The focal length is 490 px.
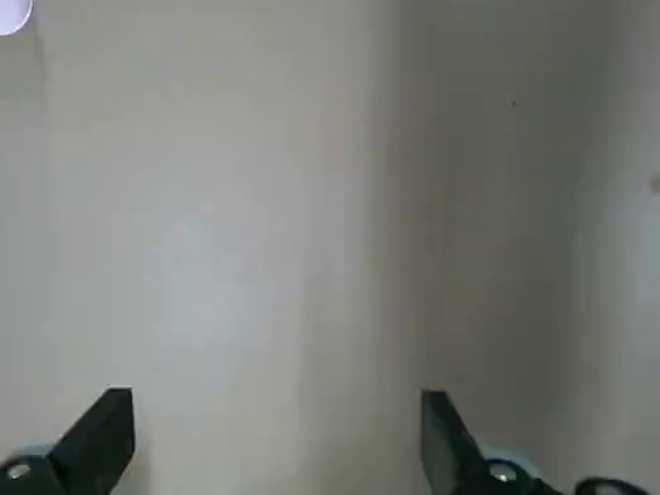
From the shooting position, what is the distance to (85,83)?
0.563 m

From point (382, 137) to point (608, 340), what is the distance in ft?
1.306

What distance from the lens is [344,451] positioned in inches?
26.59

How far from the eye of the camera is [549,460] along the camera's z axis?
0.687m

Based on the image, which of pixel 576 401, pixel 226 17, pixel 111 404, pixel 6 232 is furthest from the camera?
pixel 576 401

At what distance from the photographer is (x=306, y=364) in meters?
0.647

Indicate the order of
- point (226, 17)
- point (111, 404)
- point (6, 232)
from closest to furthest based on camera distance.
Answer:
point (111, 404), point (226, 17), point (6, 232)

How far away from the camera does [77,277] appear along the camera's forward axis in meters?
0.612

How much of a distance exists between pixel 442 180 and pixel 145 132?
365mm

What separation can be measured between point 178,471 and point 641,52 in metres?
0.794

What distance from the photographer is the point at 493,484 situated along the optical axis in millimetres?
94

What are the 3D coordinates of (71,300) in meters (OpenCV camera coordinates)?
(-0.337, 0.069, 0.618)

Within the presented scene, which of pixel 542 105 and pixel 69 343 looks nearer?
pixel 542 105

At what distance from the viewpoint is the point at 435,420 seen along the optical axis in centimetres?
12.1

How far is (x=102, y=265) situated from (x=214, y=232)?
0.499 feet

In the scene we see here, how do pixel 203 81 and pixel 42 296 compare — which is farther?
pixel 42 296

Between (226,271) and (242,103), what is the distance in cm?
20.8

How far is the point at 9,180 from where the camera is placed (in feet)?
1.915

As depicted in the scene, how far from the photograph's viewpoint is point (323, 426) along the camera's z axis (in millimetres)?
667

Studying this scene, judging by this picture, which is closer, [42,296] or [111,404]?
[111,404]

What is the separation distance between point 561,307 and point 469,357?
132mm

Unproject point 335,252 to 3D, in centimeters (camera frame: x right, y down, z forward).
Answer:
(0.6, 0.6, 61.6)

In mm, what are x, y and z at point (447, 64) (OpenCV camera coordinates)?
(137, -214, 573)
